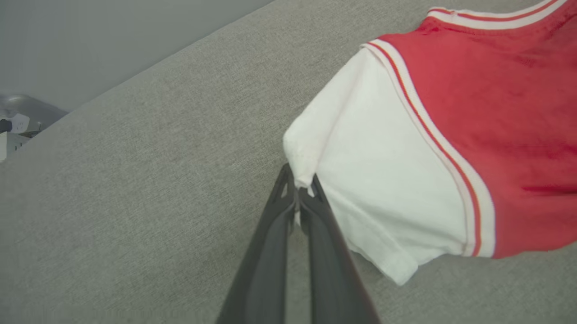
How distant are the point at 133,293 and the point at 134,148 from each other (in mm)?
111

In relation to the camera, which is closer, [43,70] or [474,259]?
[474,259]

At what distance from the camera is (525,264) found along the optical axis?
141 millimetres

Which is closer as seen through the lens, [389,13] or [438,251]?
[438,251]

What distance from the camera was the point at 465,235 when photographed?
0.130 metres

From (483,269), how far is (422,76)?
0.465ft

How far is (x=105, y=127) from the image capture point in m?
0.194

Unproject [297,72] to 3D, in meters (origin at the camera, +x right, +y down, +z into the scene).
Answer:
(0.008, -0.072, 0.189)

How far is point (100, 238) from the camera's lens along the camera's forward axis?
0.163m

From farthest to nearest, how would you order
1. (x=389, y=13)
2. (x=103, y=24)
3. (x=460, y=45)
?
1. (x=103, y=24)
2. (x=389, y=13)
3. (x=460, y=45)

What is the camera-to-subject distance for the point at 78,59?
35.6cm

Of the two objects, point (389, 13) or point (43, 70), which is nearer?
point (389, 13)

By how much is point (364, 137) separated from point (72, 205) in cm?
23.4

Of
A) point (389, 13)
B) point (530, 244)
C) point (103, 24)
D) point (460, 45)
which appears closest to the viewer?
point (530, 244)

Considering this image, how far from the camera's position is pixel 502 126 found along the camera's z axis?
15.1 centimetres

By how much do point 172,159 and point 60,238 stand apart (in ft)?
0.361

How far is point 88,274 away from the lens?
157 mm

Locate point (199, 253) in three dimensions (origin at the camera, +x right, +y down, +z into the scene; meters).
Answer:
(-0.063, 0.070, 0.154)

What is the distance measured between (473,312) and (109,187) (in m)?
0.281

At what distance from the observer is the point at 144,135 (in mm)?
185

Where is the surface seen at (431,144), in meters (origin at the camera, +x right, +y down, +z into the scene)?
(0.096, -0.007, 0.146)

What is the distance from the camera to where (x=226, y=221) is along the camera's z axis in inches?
6.23

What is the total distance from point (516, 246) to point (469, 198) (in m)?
0.043
